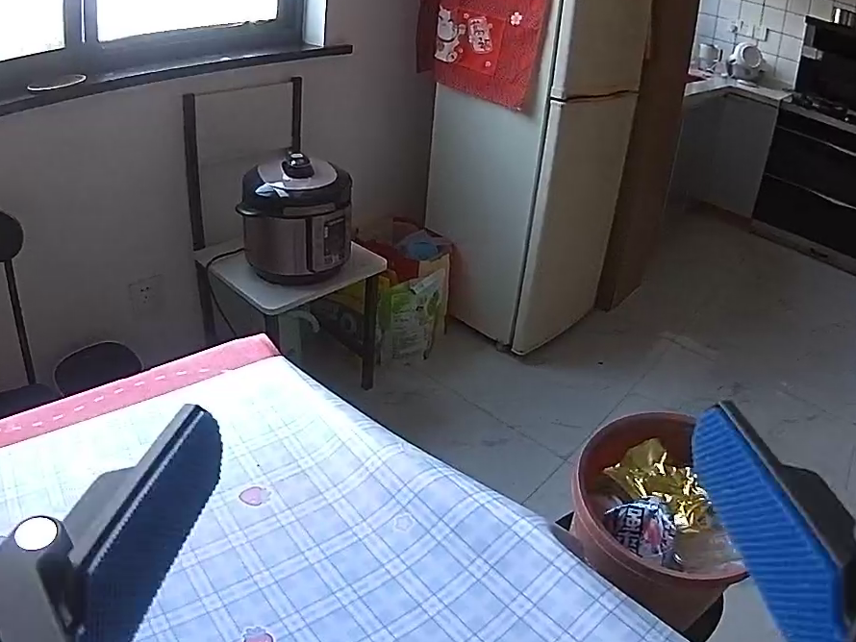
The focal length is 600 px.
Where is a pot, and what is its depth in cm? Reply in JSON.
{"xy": [295, 200], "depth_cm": 129.9}
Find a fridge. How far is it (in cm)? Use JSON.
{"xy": [519, 187], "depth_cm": 173.4}
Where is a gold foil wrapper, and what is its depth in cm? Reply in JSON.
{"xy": [642, 473], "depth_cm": 64.6}
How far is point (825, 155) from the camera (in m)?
2.764
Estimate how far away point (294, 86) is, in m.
1.598
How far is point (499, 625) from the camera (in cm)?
40.3
